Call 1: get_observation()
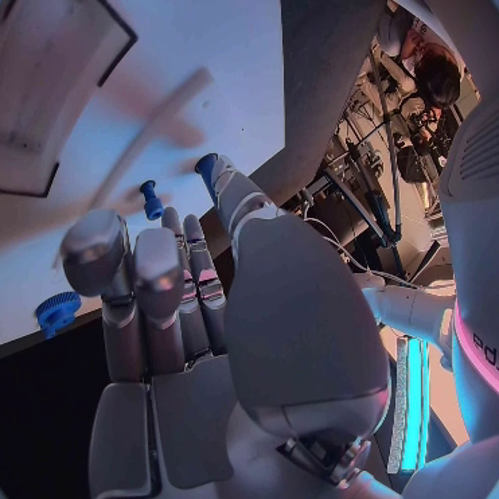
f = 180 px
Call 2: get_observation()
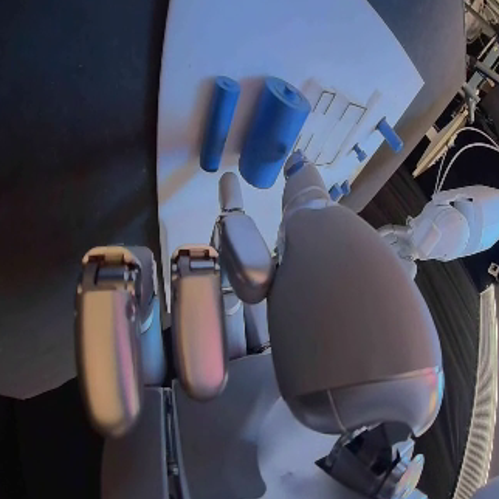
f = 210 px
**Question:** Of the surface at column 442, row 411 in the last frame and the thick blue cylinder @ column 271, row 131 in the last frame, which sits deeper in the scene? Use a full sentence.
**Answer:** My answer is the surface at column 442, row 411 in the last frame.

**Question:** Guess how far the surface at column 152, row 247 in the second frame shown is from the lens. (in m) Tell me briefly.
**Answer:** 0.192 metres, roughly.

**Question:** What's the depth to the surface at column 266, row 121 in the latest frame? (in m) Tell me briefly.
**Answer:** Depth: 0.120 metres.

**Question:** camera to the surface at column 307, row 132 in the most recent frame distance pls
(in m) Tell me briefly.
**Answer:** It's about 0.166 metres away.

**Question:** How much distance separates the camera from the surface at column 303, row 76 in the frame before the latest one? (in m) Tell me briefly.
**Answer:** Around 0.131 metres.

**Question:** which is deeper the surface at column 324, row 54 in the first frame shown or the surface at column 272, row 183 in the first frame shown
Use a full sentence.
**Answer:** The surface at column 272, row 183 in the first frame shown, it's more distant.

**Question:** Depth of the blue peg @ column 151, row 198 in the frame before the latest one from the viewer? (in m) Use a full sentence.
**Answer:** The blue peg @ column 151, row 198 in the frame before the latest one sits about 0.115 metres away.

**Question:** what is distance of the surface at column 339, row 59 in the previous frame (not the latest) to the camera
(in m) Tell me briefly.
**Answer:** Roughly 0.131 metres.

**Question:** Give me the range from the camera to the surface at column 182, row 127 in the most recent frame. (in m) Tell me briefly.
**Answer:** Close to 0.116 metres.

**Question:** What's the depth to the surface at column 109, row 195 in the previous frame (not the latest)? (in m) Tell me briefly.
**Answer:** I'd estimate 0.100 metres.

